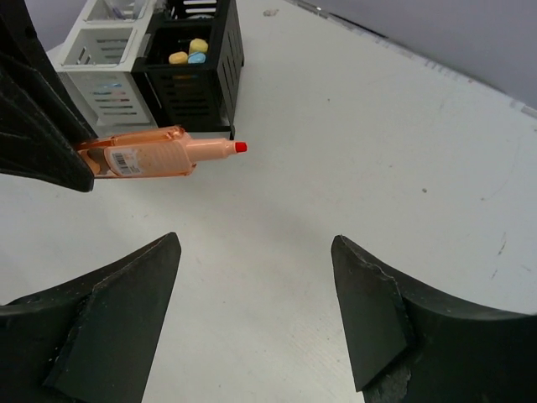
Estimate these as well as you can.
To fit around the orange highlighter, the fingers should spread 26 mm.
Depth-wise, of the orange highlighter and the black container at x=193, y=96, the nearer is the orange highlighter.
